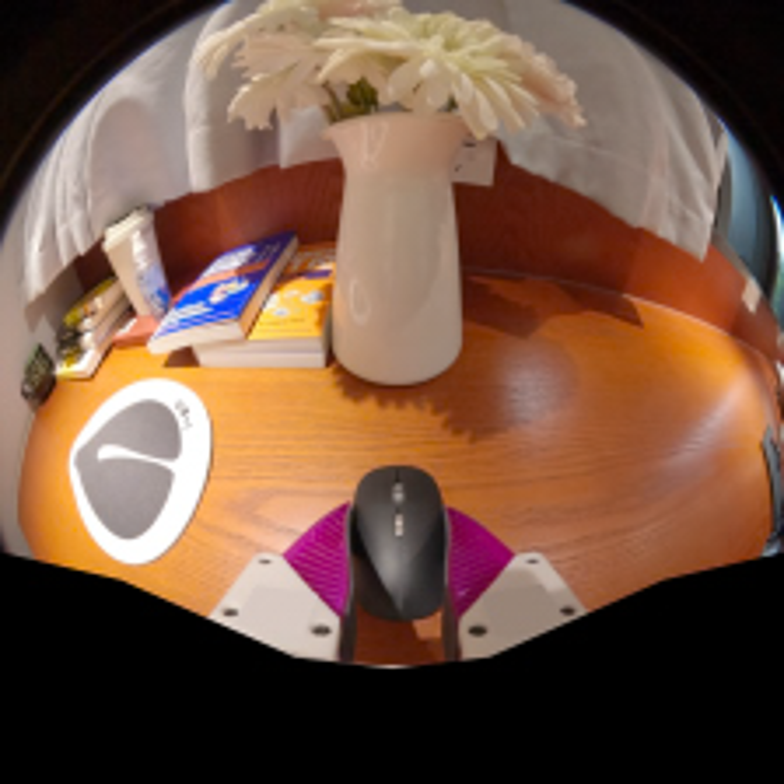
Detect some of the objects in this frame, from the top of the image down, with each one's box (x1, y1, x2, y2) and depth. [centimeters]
white vase: [326, 112, 469, 385], 22.5 cm
blue book: [147, 231, 298, 354], 27.5 cm
yellow book: [192, 242, 336, 368], 27.6 cm

